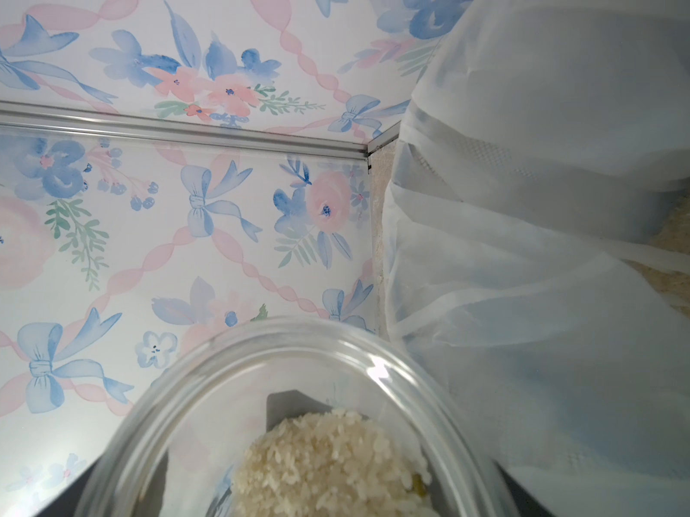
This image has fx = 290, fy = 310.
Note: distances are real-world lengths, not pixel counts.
**Question:** Point 287,159 is how far from point 637,29?
**Answer:** ~61.8 centimetres

**Question:** From point 157,365, how far is point 128,134?
**Answer:** ~42.0 centimetres

**Question:** Distance of point 128,134 from the lens?
**Answer:** ~49.8 centimetres

**Question:** Which sits further from the lens, point 287,159 or point 517,69?
**Answer:** point 287,159

**Question:** Which object, point 157,365 or point 299,328, has more distance to the camera?
**Answer:** point 157,365

**Question:** Depth order question: does point 637,29 come after point 255,304 going away from the camera? Reply YES or NO.
**Answer:** NO

